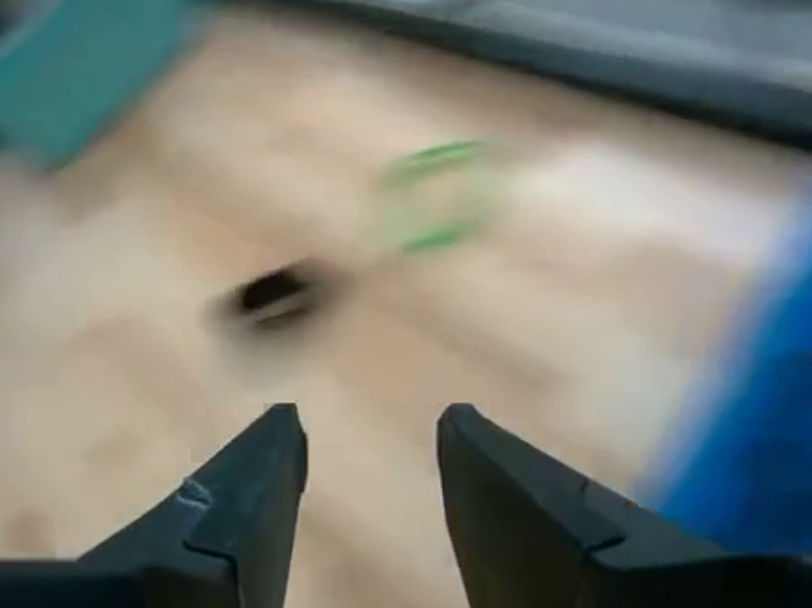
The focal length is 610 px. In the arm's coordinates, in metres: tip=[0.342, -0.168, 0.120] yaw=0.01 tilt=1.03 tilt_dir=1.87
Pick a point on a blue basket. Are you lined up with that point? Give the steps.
Blue basket: pixel (799, 483)
Going straight down, the gripper lands at: (512, 581)
Error right in the picture ≈ 0.089 m
Error up in the picture ≈ 0.019 m
Picture right, in the arm's axes = (cos(yaw), sin(yaw)) = (cos(0.01), sin(0.01)) = (1.000, 0.010)
Picture up, in the arm's axes = (-sin(yaw), cos(yaw)) = (-0.010, 1.000)
Move = error right * picture right + error up * picture up = 0.089 * (1.000, 0.010) + 0.019 * (-0.010, 1.000) = (0.089, 0.020) m
New position = tip + move = (0.342, -0.168) + (0.089, 0.020) = (0.431, -0.148) m
Distance to move = sqrt(0.089^2 + 0.020^2) = 0.091 m
Lined up (within 0.02 m)? 0.091 >= 0.02, so no
